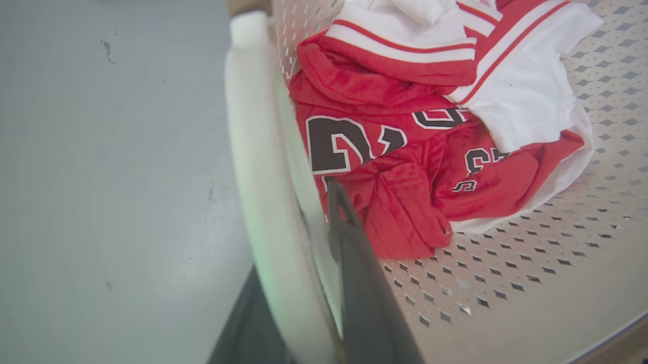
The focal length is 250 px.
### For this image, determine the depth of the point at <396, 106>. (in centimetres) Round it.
21 cm

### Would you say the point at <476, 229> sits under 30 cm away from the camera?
yes

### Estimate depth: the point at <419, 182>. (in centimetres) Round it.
21 cm

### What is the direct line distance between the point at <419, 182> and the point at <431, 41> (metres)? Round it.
0.11 m

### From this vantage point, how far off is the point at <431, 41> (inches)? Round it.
8 in

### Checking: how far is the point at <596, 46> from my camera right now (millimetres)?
214 mm

